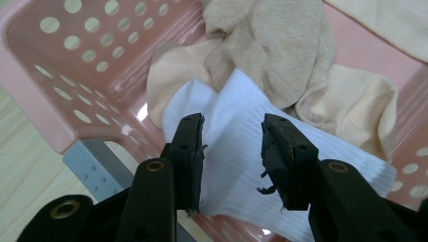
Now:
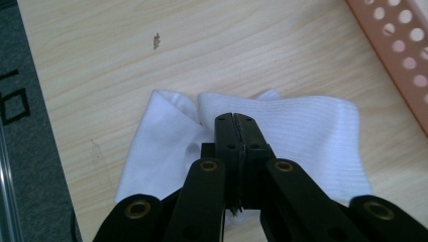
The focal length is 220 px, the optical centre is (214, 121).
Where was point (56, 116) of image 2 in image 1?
out of view
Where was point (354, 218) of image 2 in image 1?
on the gripper
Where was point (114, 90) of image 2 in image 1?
out of view
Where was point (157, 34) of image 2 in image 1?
out of view
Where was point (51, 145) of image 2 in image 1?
out of view
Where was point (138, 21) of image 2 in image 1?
out of view
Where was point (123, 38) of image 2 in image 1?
out of view
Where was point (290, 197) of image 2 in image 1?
on the gripper
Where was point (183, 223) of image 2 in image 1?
on the gripper
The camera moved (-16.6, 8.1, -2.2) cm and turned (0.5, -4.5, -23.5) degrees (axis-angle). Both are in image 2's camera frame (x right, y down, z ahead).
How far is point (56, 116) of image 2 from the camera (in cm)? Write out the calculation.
Match in image 1: out of view, so can't triangulate
Estimated depth ≈ 18.9 cm
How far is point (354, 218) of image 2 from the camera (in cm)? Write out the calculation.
Match in image 1: it moves with the camera, so can't triangulate
Estimated depth ≈ 5.8 cm
